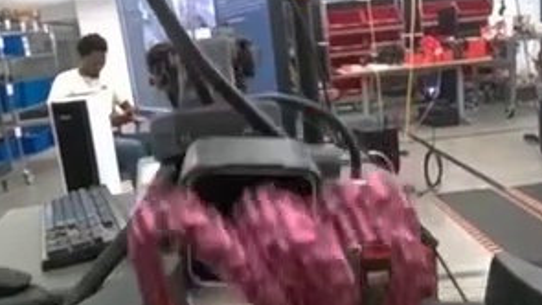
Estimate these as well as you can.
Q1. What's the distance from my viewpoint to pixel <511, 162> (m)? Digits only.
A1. 4.82

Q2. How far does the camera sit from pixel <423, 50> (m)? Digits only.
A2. 5.08

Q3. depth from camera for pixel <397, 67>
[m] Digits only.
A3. 5.07

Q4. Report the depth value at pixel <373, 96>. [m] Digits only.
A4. 5.19

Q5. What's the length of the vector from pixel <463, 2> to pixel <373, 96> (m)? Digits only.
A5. 1.07

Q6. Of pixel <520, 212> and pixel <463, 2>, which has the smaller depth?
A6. pixel <520, 212>

